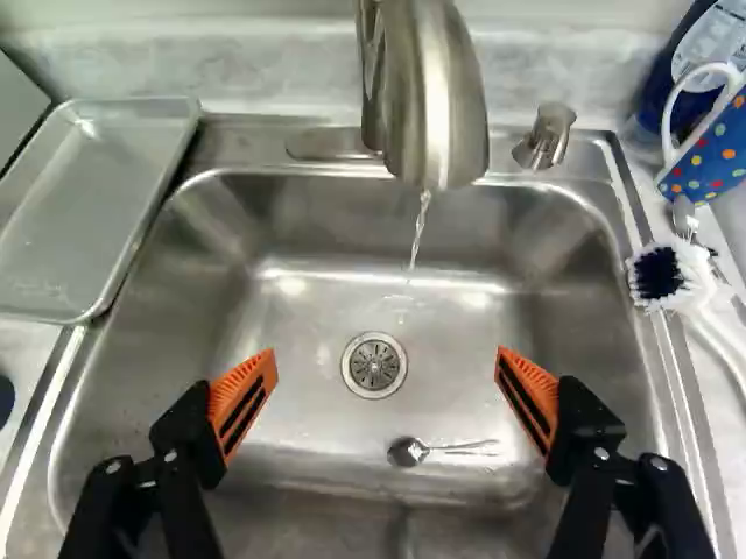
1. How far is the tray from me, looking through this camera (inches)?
13.4 in
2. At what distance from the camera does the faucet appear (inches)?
4.7 in
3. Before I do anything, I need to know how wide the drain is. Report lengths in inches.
4.5 in
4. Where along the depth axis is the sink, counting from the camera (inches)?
19.4 in
